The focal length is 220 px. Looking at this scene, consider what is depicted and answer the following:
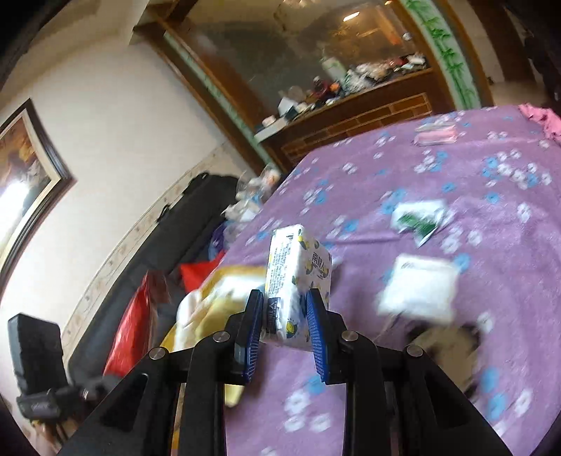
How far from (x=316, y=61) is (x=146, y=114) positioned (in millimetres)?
1247

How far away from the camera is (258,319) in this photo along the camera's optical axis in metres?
0.091

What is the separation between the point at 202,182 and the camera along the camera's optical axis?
53.52 inches

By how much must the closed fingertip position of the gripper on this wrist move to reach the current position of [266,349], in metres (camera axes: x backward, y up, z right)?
(-0.095, -0.087, -0.020)

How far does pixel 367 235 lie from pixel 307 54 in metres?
1.261

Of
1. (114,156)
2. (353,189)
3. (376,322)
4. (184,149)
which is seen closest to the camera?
(376,322)

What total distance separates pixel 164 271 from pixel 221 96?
123.0 cm

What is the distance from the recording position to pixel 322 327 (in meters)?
0.080

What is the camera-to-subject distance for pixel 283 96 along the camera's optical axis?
119.0cm

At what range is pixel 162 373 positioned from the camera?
53 millimetres

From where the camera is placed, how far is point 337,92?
0.911 meters

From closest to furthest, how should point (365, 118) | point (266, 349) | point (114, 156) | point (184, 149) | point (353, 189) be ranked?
point (266, 349) < point (353, 189) < point (365, 118) < point (114, 156) < point (184, 149)

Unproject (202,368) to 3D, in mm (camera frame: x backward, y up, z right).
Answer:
(-56, -40, -25)

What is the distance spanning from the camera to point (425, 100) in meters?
0.689

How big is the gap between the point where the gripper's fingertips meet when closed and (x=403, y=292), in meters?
0.116

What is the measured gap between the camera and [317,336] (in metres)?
0.079

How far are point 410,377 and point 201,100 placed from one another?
1755 mm

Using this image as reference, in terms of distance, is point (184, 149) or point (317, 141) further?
point (184, 149)

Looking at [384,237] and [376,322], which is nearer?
[376,322]

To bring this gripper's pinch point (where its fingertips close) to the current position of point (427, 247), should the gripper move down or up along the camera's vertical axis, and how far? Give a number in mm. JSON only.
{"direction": "up", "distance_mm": 29}

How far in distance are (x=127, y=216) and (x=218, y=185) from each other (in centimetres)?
65.8

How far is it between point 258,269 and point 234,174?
1.588 meters

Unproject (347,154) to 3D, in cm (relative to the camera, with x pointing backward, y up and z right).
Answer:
(-49.6, 21.4, 16.0)

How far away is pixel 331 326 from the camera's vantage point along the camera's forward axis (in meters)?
0.082

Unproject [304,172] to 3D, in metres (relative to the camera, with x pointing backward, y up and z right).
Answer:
(-0.572, 0.185, 0.058)

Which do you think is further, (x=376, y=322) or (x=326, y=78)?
(x=326, y=78)

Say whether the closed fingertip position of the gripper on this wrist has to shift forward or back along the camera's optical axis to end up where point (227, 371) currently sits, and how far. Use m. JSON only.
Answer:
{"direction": "back", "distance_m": 0.067}
